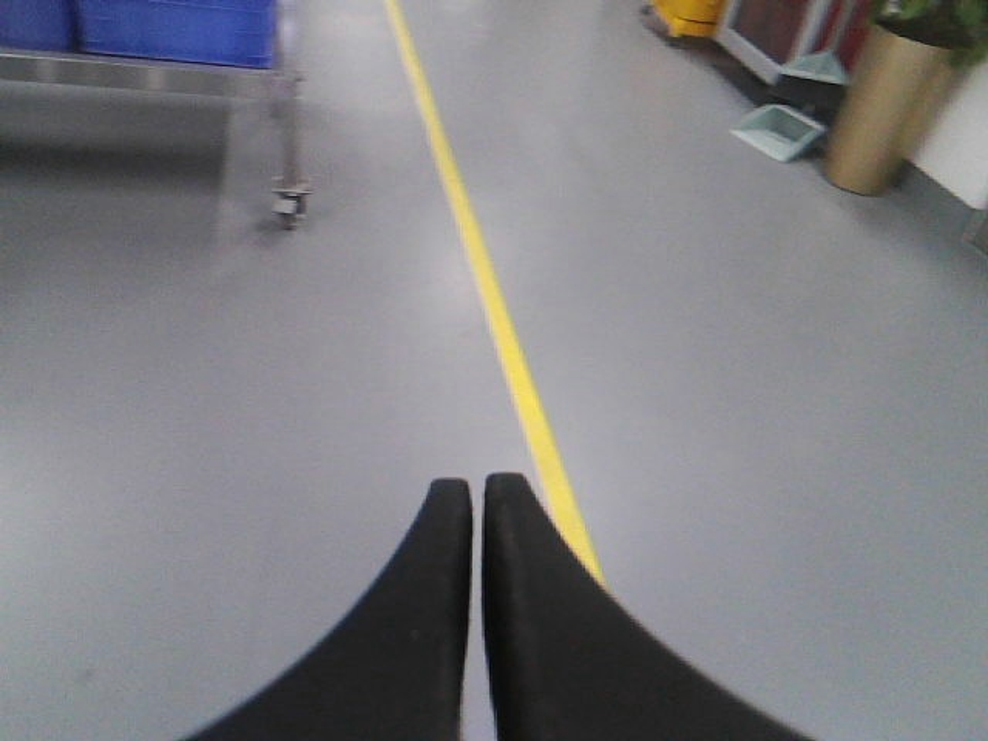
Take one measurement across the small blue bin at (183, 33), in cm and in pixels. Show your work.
True span ≈ 42.4 cm
Endpoints: (81, 33), (274, 33)
Apparent span = 274 - 81 = 193 px
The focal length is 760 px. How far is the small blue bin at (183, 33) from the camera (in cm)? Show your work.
Depth = focal length * true span / apparent span = 760 * 42.4 / 193 = 167.0 cm
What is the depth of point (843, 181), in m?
2.738
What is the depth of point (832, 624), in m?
1.325
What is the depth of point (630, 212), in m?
2.373
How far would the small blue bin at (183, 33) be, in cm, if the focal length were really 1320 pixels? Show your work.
Depth = focal length * true span / apparent span = 1320 * 42.4 / 193 = 290.0 cm
